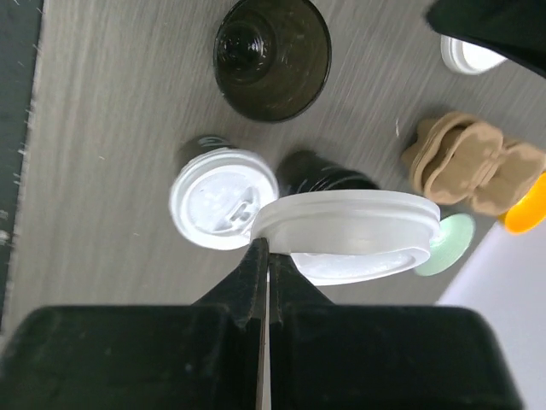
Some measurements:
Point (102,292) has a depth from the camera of 15.4 inches.
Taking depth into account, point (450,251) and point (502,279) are 7.4 inches apart.
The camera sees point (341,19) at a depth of 12.9 inches.
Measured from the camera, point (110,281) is 15.2 inches away.
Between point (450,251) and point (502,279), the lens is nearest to point (450,251).
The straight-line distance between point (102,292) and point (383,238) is 14.7 inches.
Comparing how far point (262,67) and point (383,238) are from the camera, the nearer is point (383,238).
